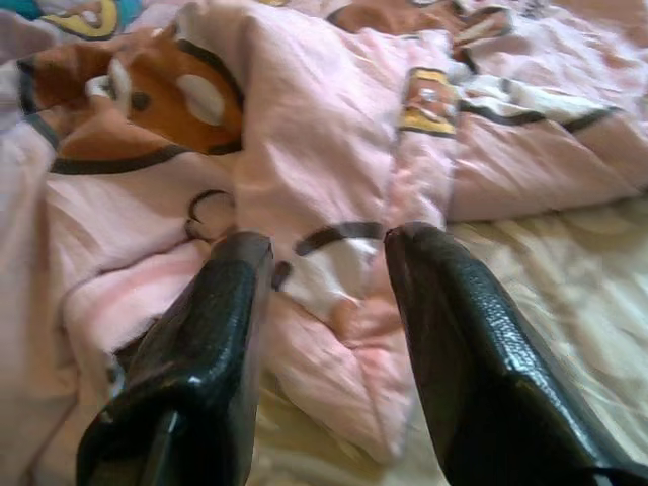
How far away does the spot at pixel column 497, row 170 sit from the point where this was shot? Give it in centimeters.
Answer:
about 28.6 centimetres
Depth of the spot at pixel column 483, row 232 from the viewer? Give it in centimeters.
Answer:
about 29.0 centimetres
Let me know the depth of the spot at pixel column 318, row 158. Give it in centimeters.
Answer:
about 23.2 centimetres
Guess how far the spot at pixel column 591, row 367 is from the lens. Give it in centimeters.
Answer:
about 23.4 centimetres
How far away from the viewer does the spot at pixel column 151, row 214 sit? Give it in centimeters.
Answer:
about 25.1 centimetres
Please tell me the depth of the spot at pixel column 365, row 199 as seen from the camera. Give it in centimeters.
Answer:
about 23.8 centimetres
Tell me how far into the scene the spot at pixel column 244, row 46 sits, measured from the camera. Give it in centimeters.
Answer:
about 25.1 centimetres
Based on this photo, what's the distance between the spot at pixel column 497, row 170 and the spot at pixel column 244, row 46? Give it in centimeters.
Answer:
about 19.0 centimetres
